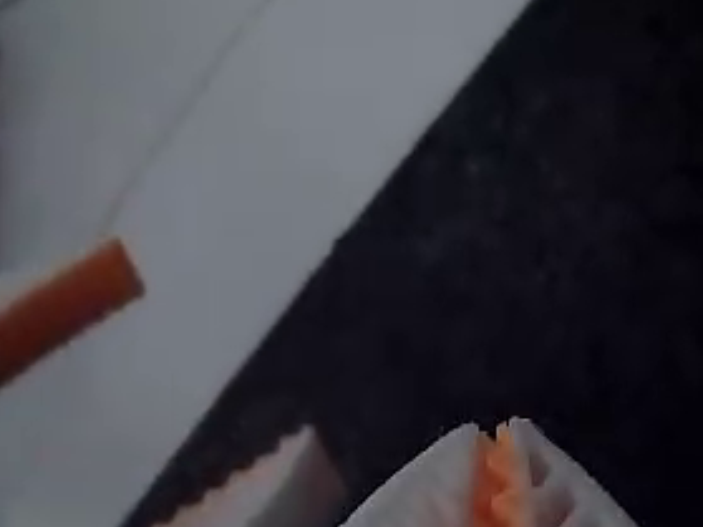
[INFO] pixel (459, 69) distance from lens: 407 millimetres
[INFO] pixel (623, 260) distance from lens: 288 millimetres
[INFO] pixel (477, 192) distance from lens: 342 millimetres
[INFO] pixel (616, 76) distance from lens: 319 millimetres
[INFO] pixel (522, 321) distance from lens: 306 millimetres
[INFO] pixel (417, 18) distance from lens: 445 millimetres
